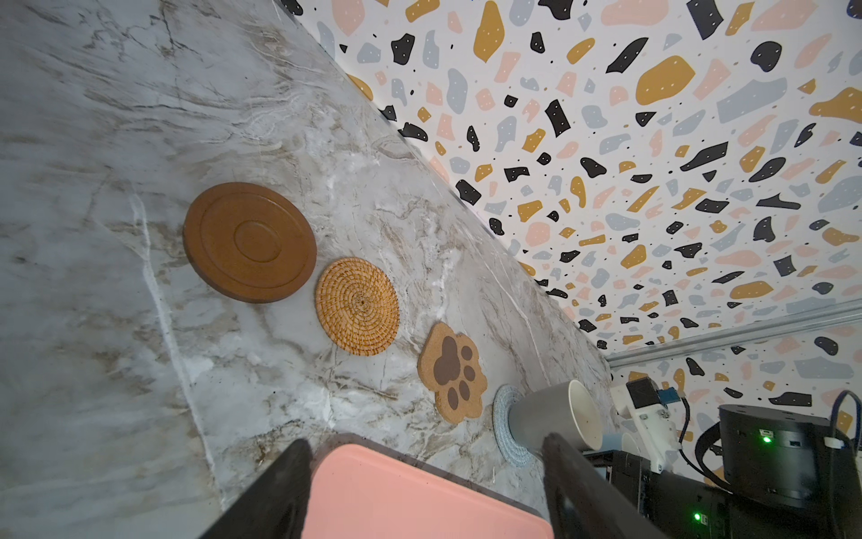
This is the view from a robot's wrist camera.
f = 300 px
Input: how far forward must the claw go to be level with the grey-beige cup located at (546, 418)
Tell me briefly.
Output: Looks like 218 millimetres.
Input: Approach-axis distance from fingertips to the grey-blue crochet coaster located at (503, 430), please. Tell me briefly.
Output: The grey-blue crochet coaster located at (503, 430): 236 millimetres.
Input: Is the grey-beige cup located at (546, 418) sitting left or right of the fingertips? Tell me briefly.
Output: The answer is right.
